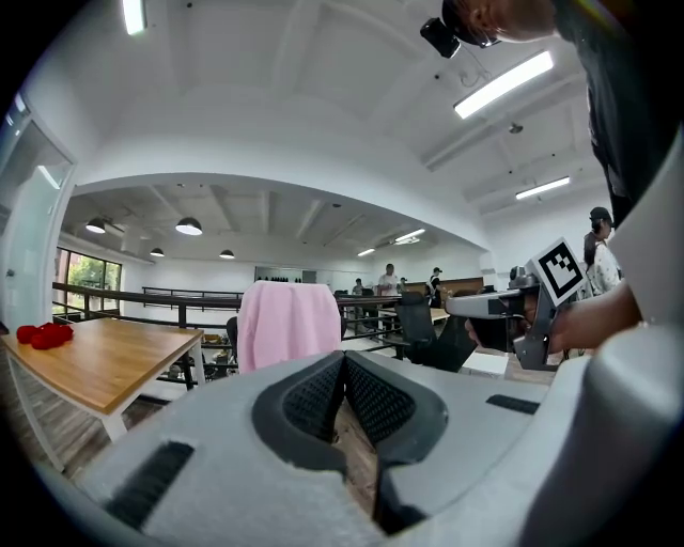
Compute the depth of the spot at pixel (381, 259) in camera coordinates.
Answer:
Roughly 780 cm
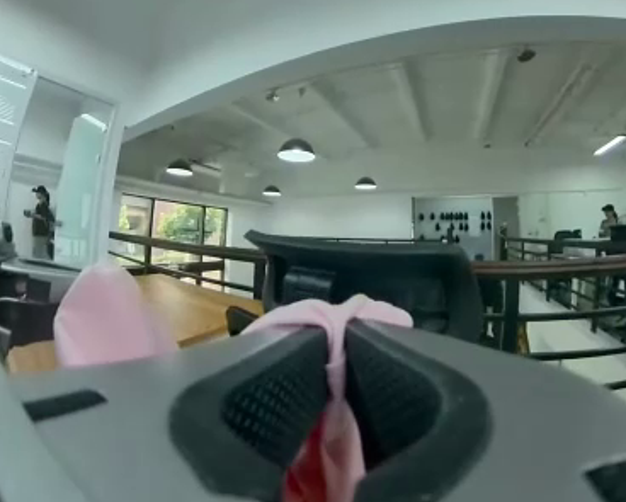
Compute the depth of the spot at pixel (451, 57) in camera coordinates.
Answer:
Roughly 290 cm
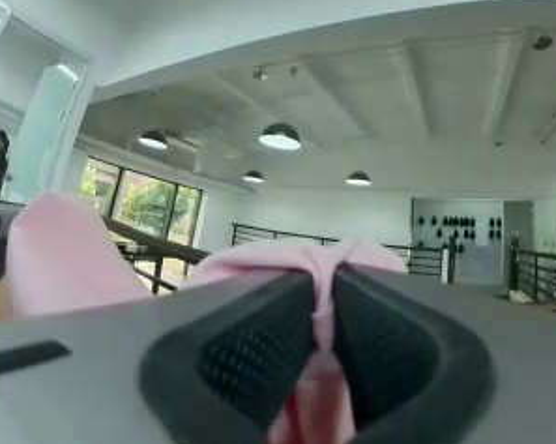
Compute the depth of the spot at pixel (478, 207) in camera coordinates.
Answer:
Roughly 604 cm
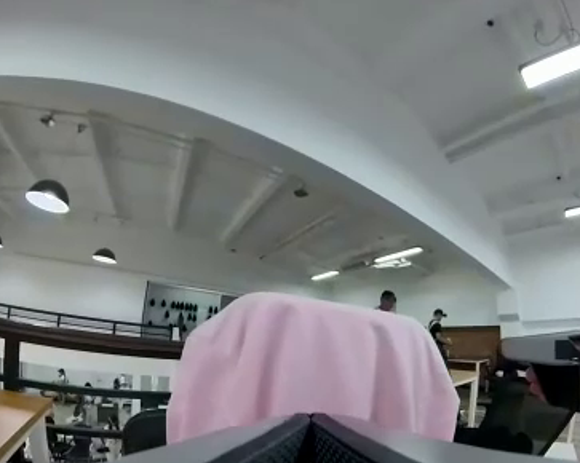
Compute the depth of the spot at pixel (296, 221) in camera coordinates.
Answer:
Roughly 585 cm
